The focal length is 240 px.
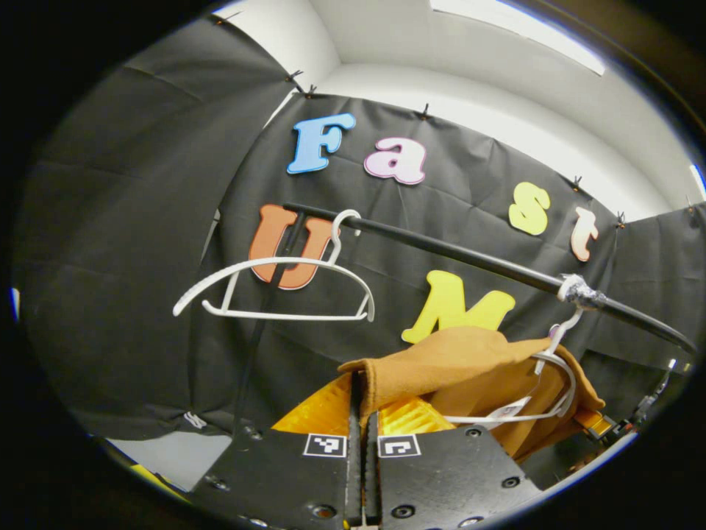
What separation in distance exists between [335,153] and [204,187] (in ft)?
1.749

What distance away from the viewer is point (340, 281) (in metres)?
0.780

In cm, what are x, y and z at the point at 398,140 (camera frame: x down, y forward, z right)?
(-57.1, 81.1, 17.7)

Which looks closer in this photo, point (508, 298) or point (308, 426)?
point (308, 426)

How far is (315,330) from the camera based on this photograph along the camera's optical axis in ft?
2.540

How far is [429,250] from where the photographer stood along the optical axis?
0.834ft

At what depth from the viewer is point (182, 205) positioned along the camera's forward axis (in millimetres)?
653

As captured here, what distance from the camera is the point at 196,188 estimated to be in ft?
2.234

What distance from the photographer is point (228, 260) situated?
837 mm

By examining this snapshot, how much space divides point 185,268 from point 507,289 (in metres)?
1.180

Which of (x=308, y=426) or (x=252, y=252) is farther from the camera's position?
(x=252, y=252)

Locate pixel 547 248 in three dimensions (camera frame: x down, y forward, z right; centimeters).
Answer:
(-7.9, 68.4, 75.4)

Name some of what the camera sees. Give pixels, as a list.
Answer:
- brown garment [454,361]
- white hanger [568,377]

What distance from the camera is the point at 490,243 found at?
2.358 ft

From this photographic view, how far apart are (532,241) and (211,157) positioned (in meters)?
1.260

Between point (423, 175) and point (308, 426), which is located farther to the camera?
point (423, 175)

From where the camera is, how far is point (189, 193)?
2.168 feet

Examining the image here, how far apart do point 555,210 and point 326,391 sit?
42.08 inches
